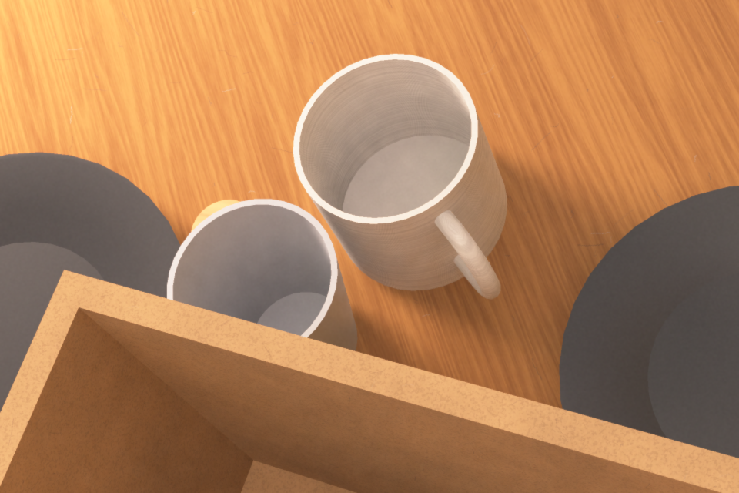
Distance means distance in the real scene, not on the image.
The Euclidean distance from pixel <107, 35> to pixel <291, 116> measures 5.3 inches.
Looking through the camera, the mug at <398, 165> is about 32.5 inches away.
Depth comparison of the cup at <265, 271> and pixel <681, 488>: the farther is the cup at <265, 271>.
Of pixel <433, 416> and pixel <246, 415>, the one sitting further away is pixel <246, 415>.
Seen from the camera, pixel <291, 116> lies at a depth of 33.9 inches.
Of the two, pixel <683, 432> and pixel <107, 35>, the one nearest the camera is pixel <683, 432>.
The distance from the camera to pixel <540, 72> comes out to 32.8 inches.
The segment joining pixel <540, 72> and the cup at <265, 271> has a length of 7.3 inches.
